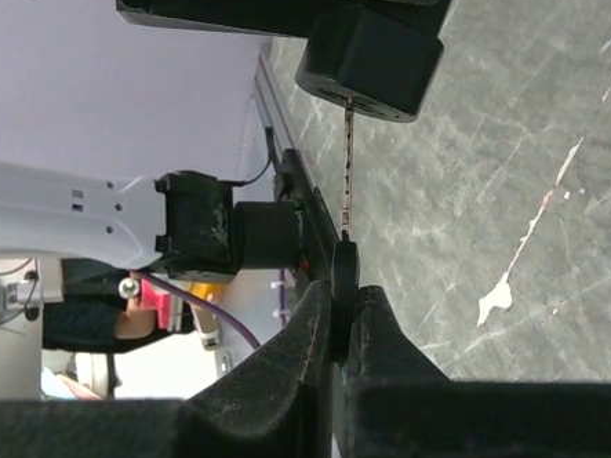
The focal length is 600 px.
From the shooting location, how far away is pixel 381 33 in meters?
0.118

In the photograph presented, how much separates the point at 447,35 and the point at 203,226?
0.259 meters

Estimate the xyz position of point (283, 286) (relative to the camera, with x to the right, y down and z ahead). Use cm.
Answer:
(-2.1, 6.1, 64.5)

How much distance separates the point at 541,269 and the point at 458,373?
0.300ft

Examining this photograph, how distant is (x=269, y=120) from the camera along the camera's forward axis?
71.8 centimetres

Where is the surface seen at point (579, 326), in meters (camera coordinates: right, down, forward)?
(0.113, 0.040, 0.234)

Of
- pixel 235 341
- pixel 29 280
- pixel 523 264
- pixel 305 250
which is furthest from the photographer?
pixel 29 280

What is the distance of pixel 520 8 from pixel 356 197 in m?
0.220

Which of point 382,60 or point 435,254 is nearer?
point 382,60

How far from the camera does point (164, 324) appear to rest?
160.8cm

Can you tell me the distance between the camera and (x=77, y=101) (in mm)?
751

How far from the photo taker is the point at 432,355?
350 millimetres

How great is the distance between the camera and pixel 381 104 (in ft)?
0.406

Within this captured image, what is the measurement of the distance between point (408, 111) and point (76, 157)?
0.743 meters

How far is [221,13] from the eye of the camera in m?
0.167

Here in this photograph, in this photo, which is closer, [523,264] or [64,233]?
[523,264]

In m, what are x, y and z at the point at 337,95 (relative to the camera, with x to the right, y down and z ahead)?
(0.008, -0.030, 0.136)

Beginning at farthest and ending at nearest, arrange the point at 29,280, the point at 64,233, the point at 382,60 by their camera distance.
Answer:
the point at 29,280 > the point at 64,233 > the point at 382,60

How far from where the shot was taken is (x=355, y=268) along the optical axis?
0.445 feet

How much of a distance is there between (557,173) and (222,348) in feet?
2.582

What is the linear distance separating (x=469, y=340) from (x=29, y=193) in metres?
0.304

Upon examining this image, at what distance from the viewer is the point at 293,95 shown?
0.633 metres

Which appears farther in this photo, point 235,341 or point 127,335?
point 127,335
